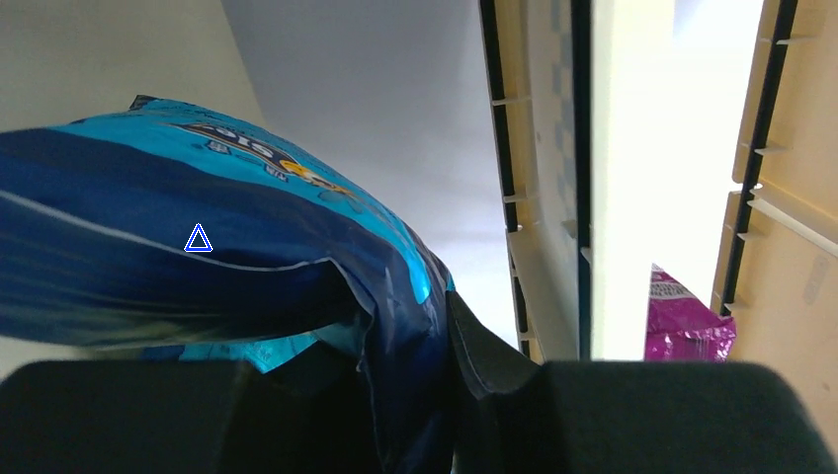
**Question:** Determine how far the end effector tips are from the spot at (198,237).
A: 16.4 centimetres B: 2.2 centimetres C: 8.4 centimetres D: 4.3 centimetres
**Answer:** C

